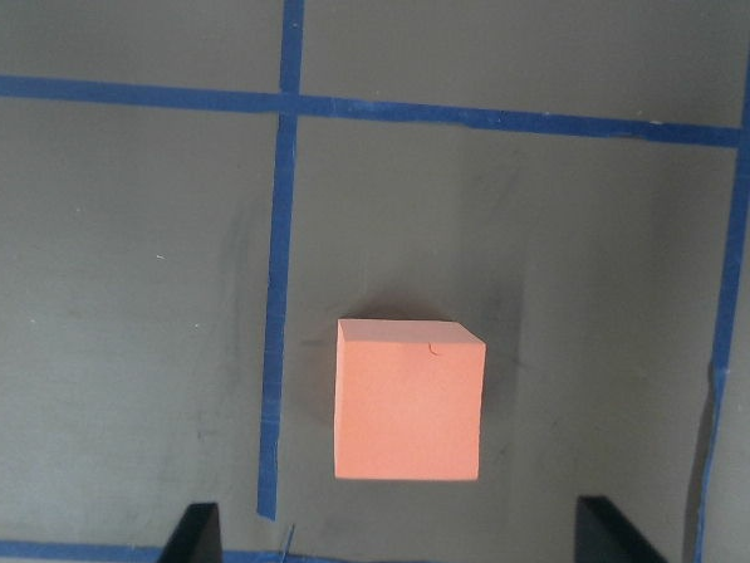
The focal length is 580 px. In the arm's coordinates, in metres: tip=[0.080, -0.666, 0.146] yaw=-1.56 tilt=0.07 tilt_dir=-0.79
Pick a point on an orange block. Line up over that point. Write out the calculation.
Orange block: at (410, 400)
Spot straight below the gripper: (370, 427)
Error right in the picture ~ 0.016 m
Error up in the picture ~ 0.012 m
Picture right, in the arm's axes = (cos(yaw), sin(yaw)) = (cos(-1.56), sin(-1.56)) = (0.011, -1.000)
Picture up, in the arm's axes = (-sin(yaw), cos(yaw)) = (1.000, 0.011)
Move = error right * picture right + error up * picture up = 0.016 * (0.011, -1.000) + 0.012 * (1.000, 0.011) = (0.012, -0.016) m
Goal = tip + move = (0.080, -0.666) + (0.012, -0.016) = (0.092, -0.682) m
Length of the move = sqrt(0.012**2 + (-0.016)**2) = 0.02000 m
Lined up already (within 0.02 m)? 0.02000 >= 0.02, so no
